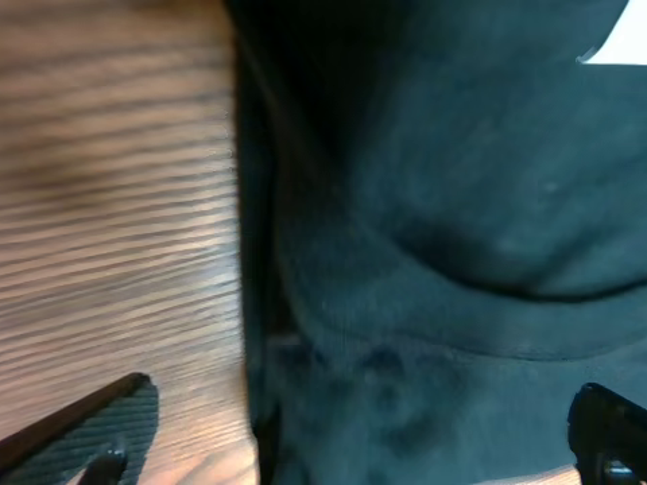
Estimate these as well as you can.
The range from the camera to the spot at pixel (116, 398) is 8.5 cm.
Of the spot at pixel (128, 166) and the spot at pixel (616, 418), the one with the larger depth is the spot at pixel (128, 166).
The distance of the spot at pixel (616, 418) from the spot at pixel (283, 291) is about 9.6 cm.
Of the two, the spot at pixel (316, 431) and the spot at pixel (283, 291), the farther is the spot at pixel (316, 431).
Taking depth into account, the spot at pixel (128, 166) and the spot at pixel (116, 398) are 5.9 cm apart.
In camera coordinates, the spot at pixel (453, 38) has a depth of 10.7 cm.
